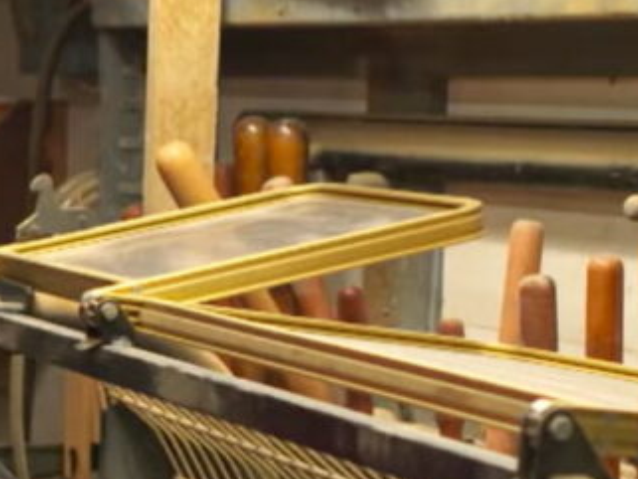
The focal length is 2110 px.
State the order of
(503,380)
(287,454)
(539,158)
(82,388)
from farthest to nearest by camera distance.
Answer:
(82,388)
(539,158)
(287,454)
(503,380)

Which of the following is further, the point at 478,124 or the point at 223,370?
the point at 478,124

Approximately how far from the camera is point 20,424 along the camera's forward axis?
10.3 ft

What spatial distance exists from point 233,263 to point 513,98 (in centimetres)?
69

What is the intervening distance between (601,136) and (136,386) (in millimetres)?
716

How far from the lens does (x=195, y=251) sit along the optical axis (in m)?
2.12

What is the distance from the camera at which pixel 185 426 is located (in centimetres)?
215

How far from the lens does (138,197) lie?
301 centimetres

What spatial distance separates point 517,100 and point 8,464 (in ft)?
3.60

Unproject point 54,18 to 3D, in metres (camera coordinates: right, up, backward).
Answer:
(-0.43, 0.36, -3.48)

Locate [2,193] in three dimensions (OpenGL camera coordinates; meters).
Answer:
(-0.53, 0.08, -3.54)

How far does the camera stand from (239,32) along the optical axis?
3.12 m

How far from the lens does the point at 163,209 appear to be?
268 cm

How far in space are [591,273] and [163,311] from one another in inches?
17.3

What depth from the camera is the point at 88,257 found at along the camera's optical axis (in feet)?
7.11

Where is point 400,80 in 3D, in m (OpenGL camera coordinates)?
(0.11, 0.21, -2.77)

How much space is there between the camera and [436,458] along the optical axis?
1.48 meters

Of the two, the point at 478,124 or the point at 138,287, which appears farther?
the point at 478,124

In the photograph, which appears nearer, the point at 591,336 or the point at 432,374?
the point at 432,374

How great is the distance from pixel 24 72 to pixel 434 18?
157 centimetres

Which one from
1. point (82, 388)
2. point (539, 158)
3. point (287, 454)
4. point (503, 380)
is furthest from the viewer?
point (82, 388)

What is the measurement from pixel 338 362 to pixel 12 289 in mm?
660

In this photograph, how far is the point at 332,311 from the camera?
2.53 meters
